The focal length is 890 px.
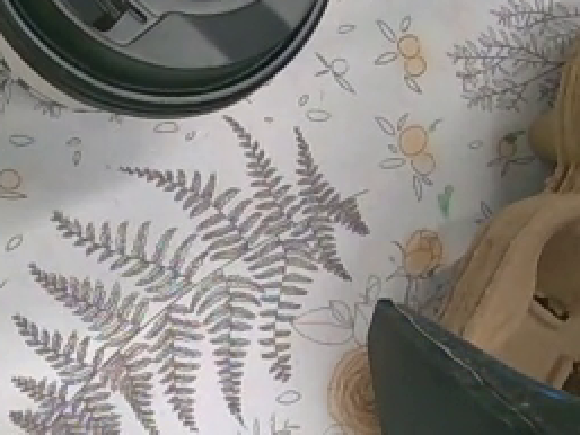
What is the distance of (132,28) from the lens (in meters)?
0.184

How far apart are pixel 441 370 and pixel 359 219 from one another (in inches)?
8.91

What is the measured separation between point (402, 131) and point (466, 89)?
3.4 centimetres

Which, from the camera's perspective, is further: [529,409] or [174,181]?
[174,181]

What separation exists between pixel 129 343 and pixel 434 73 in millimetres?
159

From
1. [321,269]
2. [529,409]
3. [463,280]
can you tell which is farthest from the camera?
[321,269]

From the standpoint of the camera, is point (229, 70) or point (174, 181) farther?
point (174, 181)

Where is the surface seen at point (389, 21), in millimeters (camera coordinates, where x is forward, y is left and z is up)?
(350, -37, 76)

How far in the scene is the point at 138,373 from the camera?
0.307 metres

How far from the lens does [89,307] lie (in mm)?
300

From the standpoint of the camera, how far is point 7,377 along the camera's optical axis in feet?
0.947

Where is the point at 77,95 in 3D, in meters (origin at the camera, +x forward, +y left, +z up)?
(0.195, 0.048, 0.027)

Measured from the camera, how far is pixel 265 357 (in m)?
0.327

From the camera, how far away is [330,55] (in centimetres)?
34.0

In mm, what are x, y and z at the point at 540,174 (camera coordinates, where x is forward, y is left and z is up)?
(378, -101, 17)

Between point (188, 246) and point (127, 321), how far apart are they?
3.4 cm

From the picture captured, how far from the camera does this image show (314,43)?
33.7 cm

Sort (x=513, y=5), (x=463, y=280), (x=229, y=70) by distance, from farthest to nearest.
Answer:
(x=513, y=5)
(x=463, y=280)
(x=229, y=70)

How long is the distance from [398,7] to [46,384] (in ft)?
0.639

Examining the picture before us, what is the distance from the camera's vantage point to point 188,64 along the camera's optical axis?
18.9 centimetres

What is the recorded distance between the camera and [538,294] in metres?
0.349

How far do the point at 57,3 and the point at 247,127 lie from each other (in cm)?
15.3

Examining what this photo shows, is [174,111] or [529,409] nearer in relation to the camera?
[529,409]
